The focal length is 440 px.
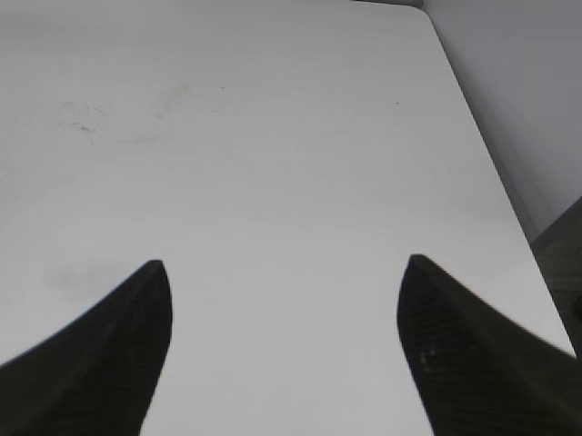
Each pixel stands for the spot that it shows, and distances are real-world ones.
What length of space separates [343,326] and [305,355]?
0.121 feet

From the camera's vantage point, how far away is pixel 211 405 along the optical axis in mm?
291

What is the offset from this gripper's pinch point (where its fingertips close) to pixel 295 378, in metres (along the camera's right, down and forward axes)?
(0.003, 0.096, 0.186)

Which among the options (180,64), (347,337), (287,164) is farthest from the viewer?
(180,64)

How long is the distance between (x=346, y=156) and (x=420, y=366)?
1.138ft

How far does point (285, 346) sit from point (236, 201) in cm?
13.5

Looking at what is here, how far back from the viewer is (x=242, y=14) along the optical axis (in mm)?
582

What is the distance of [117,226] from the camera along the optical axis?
364 millimetres

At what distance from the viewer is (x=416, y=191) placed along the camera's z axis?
425mm

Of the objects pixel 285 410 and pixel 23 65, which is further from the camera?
pixel 23 65

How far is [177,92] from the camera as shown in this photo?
0.474 metres

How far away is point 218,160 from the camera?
0.421 m

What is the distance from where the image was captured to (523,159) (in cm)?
47.7

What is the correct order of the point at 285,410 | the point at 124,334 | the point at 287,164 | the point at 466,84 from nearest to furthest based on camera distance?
1. the point at 124,334
2. the point at 285,410
3. the point at 287,164
4. the point at 466,84

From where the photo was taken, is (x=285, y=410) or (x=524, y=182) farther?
(x=524, y=182)

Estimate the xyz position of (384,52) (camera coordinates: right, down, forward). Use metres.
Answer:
(0.115, -0.188, 0.564)

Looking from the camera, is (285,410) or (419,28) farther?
(419,28)

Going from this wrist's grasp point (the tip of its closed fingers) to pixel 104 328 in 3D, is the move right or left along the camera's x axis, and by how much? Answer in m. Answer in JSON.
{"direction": "left", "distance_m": 0.034}

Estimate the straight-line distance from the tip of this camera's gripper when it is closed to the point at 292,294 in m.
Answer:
0.228

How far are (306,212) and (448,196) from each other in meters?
0.140

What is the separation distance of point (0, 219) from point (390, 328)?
0.316m

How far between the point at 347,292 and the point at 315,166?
5.23 inches

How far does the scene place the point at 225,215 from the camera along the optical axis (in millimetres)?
383

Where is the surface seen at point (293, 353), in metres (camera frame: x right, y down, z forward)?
(0.000, 0.108, 0.317)

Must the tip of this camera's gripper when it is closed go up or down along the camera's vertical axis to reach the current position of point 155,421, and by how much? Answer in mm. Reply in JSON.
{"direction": "down", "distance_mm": 112}

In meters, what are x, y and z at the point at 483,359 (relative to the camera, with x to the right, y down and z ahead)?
(0.033, 0.027, 0.078)

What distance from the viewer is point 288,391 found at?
0.301 m
